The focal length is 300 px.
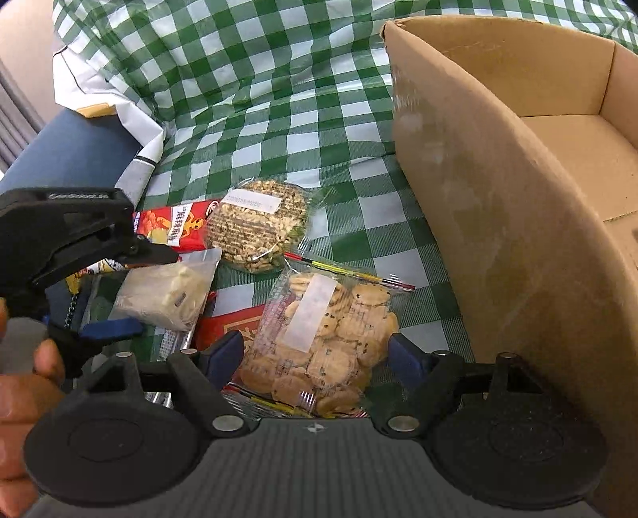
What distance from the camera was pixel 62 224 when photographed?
100 millimetres

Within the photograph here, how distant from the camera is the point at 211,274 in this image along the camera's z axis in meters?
0.21

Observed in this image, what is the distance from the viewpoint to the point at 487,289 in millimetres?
125

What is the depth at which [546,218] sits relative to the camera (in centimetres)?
6.6

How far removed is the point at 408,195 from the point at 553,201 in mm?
180

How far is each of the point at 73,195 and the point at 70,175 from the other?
218 mm

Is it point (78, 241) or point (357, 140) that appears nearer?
point (78, 241)

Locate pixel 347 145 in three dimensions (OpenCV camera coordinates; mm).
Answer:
(30, -119, 276)

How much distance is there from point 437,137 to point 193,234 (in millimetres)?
218

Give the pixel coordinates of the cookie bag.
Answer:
(327, 339)

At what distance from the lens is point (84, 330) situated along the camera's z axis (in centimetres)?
16.2

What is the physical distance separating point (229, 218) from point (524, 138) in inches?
8.26

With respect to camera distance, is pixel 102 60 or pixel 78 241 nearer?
pixel 78 241

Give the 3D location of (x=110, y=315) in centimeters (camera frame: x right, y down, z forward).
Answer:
(-18.5, 4.4, 22.0)

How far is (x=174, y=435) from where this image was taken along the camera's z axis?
48mm

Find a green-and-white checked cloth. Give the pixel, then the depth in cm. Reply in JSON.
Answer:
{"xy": [255, 100], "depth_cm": 36.7}

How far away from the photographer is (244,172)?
0.29m

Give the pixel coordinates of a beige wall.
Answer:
[24, 44]

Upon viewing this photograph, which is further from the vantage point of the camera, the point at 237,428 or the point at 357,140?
the point at 357,140

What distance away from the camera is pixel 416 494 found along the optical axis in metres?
0.04
